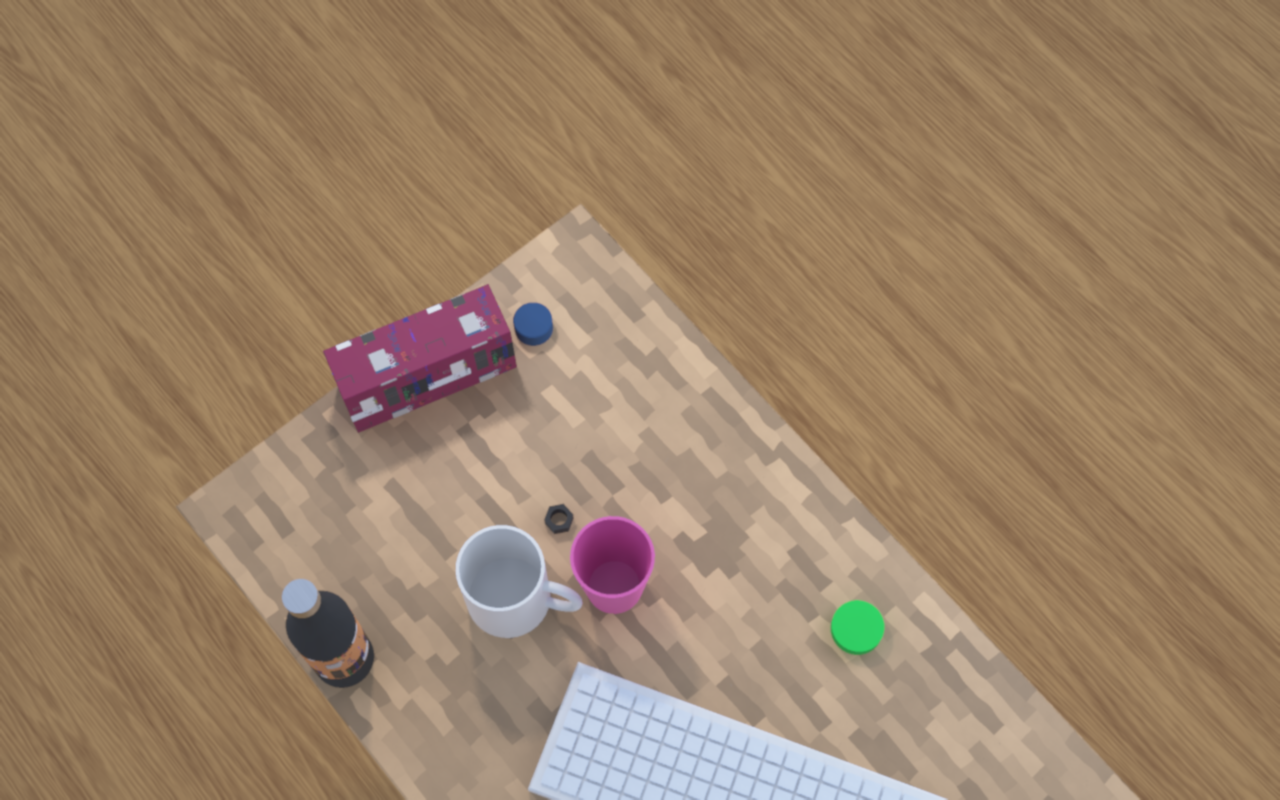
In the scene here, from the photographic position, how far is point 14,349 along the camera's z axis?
100.63 inches

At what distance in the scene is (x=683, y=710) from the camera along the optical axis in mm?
1668

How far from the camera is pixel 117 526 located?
2.457 metres

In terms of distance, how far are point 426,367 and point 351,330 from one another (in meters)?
0.879

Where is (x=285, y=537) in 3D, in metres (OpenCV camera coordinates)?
(-0.355, 0.138, 1.747)

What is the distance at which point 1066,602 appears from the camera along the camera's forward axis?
94.94 inches

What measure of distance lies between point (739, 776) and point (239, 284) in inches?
50.65

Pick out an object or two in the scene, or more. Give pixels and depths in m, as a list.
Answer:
- cylinder [533, 324]: 1.805 m
- nut [554, 511]: 1.746 m

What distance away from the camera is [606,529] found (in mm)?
1662

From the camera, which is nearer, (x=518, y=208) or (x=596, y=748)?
(x=596, y=748)

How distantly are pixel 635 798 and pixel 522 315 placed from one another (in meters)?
0.506

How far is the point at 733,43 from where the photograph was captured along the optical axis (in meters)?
2.742

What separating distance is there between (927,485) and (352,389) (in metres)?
1.041

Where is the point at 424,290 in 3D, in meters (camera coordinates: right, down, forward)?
(-0.320, -0.162, 2.588)

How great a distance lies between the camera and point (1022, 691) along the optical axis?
1687 mm

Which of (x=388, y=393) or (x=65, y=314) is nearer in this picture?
(x=388, y=393)

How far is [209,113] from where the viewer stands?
269.9cm

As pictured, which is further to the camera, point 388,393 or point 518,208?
point 518,208
